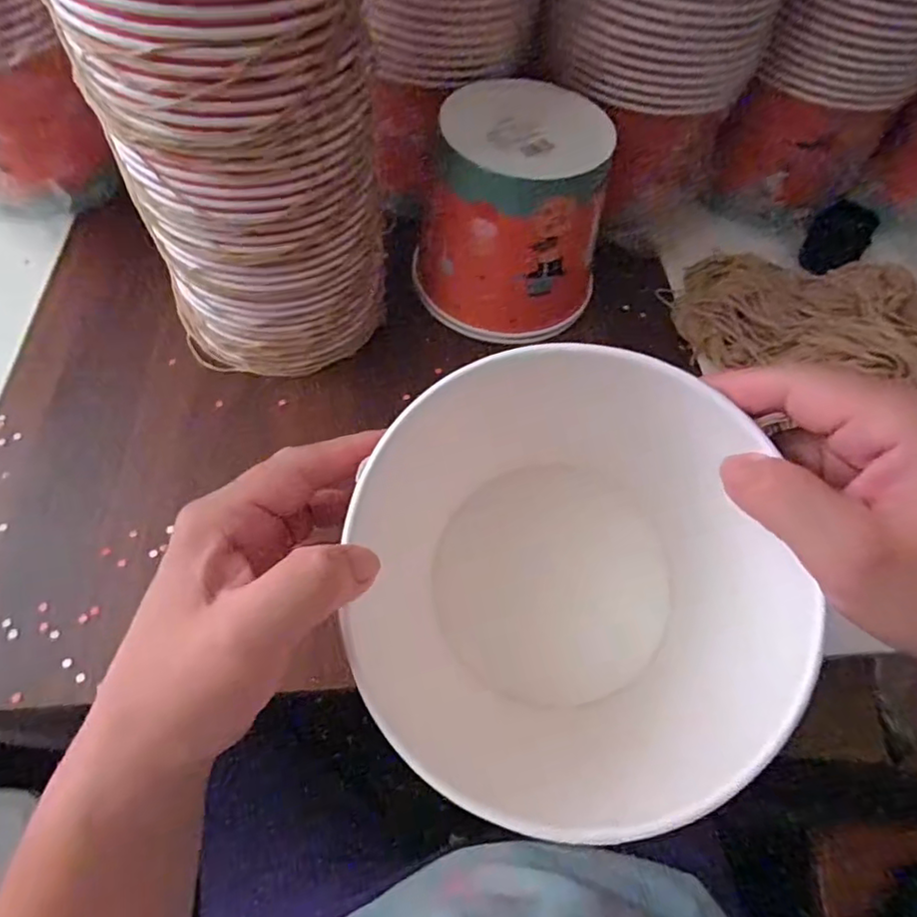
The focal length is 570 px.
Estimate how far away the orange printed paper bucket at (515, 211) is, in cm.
46.4
